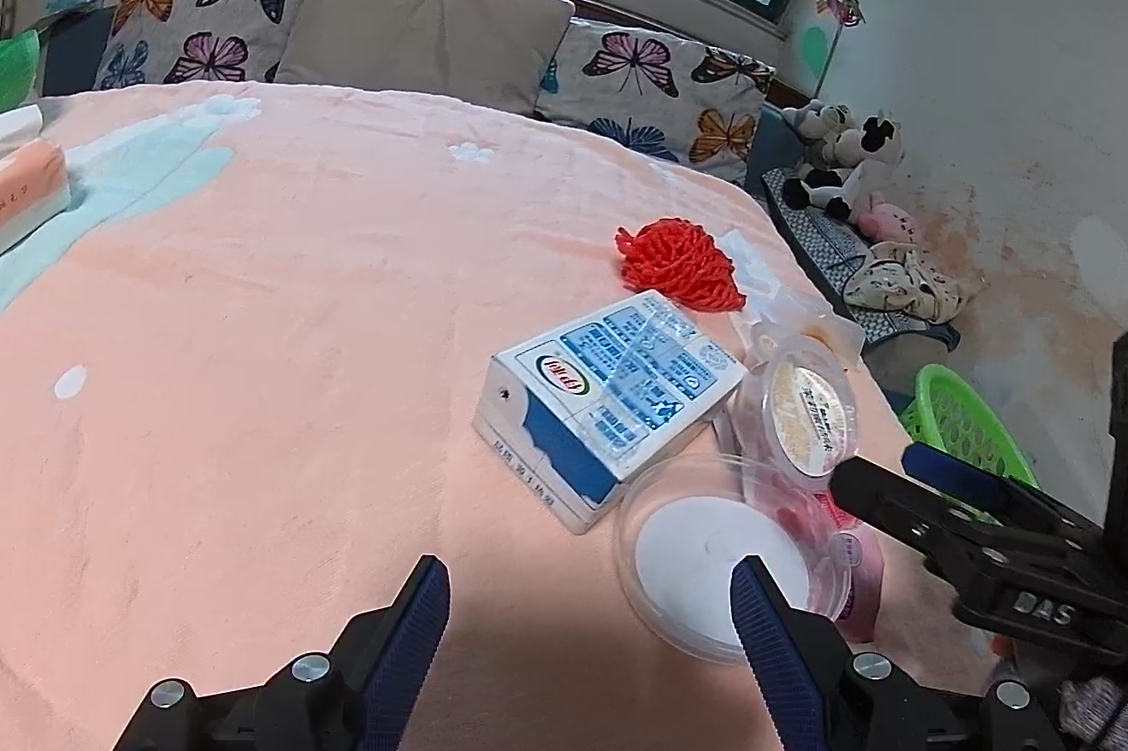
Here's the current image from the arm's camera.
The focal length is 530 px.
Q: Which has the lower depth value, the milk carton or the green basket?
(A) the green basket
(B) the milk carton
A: B
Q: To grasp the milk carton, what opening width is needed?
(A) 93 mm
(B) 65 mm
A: B
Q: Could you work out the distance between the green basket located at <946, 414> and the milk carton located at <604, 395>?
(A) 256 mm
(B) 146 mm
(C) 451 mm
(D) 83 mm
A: C
